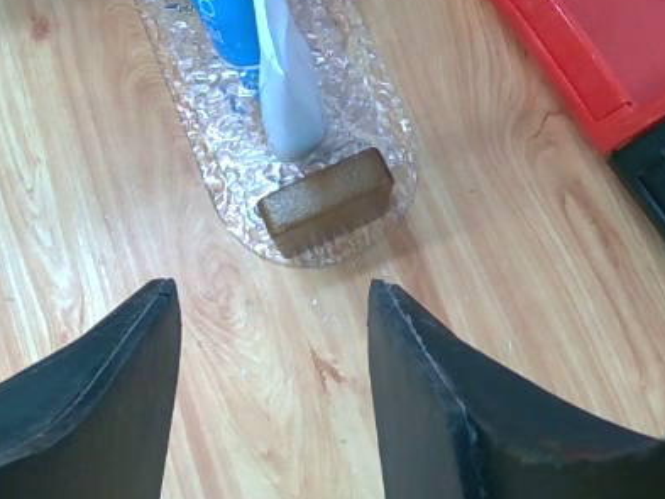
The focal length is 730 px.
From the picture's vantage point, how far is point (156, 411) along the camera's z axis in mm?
123

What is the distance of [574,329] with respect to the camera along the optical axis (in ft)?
1.274

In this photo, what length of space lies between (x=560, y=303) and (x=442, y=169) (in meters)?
0.093

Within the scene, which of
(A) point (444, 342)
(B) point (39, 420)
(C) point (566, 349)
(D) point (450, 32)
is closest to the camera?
(B) point (39, 420)

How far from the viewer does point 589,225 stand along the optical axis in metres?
0.396

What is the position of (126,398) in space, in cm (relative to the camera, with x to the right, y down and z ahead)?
(-2.8, 2.0, 9.8)

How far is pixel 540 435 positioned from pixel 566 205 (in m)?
0.341

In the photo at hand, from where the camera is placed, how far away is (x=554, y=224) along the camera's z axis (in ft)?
1.301

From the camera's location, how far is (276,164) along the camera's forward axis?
39.8cm

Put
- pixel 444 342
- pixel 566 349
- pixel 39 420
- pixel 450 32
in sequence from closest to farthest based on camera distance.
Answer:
pixel 39 420, pixel 444 342, pixel 566 349, pixel 450 32

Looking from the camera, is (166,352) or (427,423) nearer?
(427,423)

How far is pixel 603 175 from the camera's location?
40.0cm

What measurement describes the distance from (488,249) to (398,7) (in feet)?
0.483

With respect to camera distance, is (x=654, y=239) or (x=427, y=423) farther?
(x=654, y=239)

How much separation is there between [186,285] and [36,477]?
33.7 cm

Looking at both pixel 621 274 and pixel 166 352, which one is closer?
pixel 166 352

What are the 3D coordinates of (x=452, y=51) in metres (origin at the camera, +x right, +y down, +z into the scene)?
(0.067, -0.112, 0.411)

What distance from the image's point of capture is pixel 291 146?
0.321 m

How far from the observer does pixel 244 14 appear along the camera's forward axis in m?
0.289

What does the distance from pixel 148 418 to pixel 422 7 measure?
1.160ft

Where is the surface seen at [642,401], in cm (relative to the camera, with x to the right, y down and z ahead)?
(15.5, 7.6, 38.3)

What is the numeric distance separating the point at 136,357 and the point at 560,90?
0.327 meters

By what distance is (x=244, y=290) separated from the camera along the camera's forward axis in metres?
0.394
